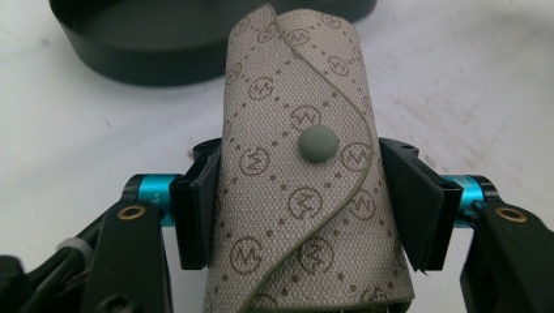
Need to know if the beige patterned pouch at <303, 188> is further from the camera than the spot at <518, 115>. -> no
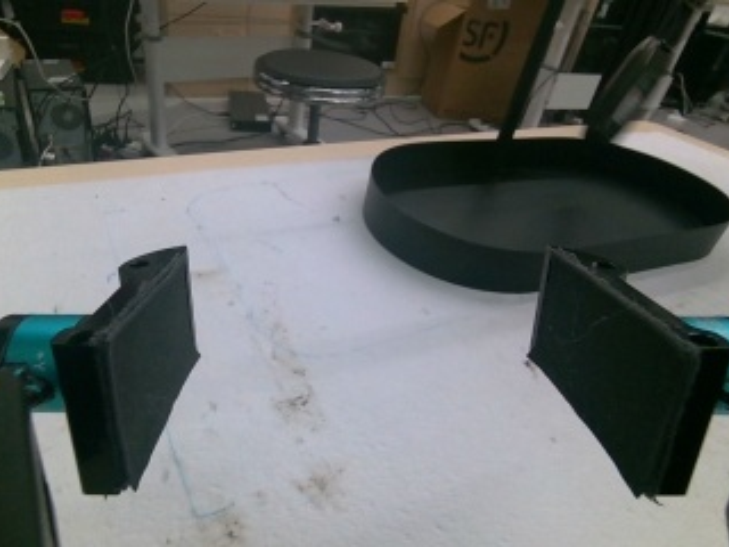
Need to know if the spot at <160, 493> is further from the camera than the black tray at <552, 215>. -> no
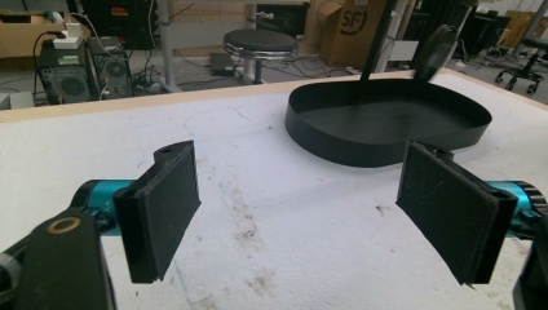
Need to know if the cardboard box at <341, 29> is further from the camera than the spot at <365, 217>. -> yes
